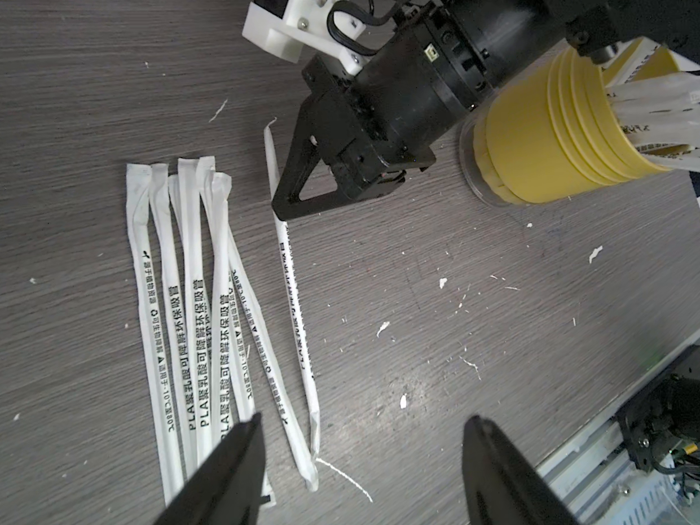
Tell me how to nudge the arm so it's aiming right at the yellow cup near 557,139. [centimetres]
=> 15.3cm right, then 1.4cm up
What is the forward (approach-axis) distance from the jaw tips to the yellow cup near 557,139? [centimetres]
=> roughly 22.6cm
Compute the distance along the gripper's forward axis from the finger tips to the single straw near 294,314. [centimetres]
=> roughly 17.1cm
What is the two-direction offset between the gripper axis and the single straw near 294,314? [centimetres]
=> 4.8cm left, then 9.9cm down
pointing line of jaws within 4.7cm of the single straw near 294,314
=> no
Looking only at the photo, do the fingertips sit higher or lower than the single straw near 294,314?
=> lower
